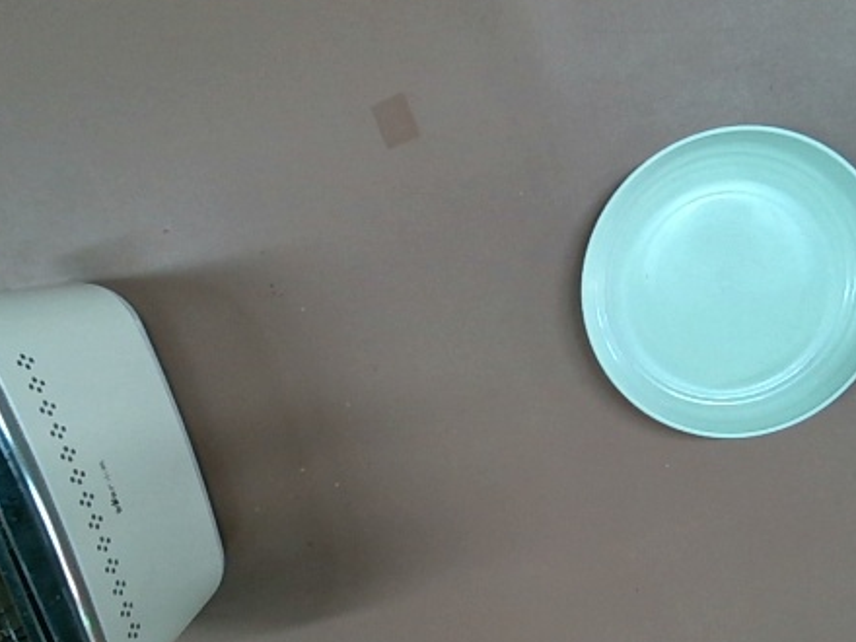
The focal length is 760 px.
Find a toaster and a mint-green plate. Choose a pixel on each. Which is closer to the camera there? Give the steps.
Toaster: pixel (10, 428), depth: about 36.7 cm
Mint-green plate: pixel (740, 267), depth: about 49.6 cm
Comparison: 36.7 < 49.6
Closer to the camera: toaster
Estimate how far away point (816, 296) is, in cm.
49.5
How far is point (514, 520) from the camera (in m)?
0.55
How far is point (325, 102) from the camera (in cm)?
49.9
